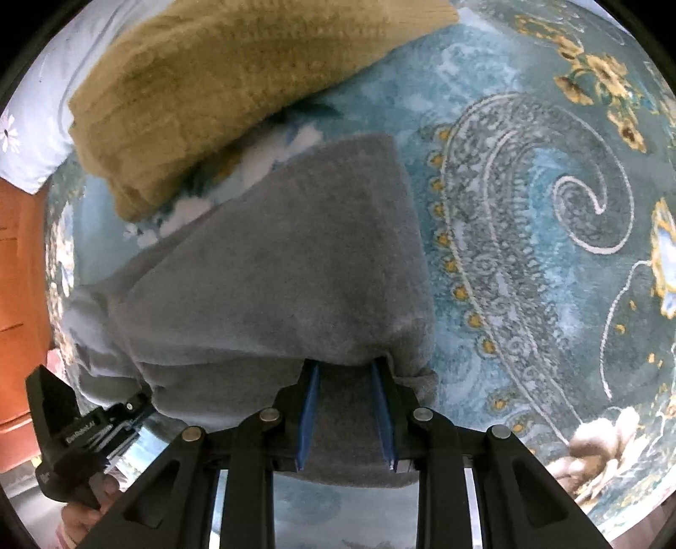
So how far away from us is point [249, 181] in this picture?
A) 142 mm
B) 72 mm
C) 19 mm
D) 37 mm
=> A
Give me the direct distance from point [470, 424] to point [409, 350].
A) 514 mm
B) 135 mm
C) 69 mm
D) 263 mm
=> C
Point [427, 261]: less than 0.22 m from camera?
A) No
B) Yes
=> B
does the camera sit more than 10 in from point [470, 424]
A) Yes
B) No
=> B
